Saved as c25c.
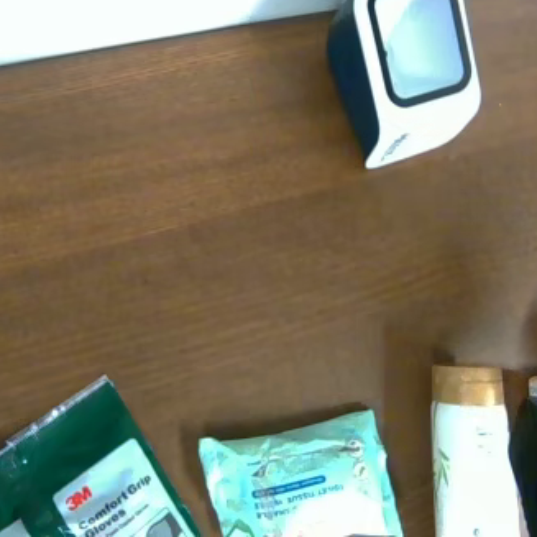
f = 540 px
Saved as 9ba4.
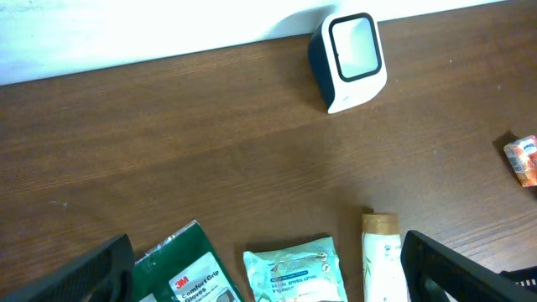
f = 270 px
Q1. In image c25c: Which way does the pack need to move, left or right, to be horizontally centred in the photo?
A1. right

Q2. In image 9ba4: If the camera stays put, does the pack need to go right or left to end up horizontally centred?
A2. right

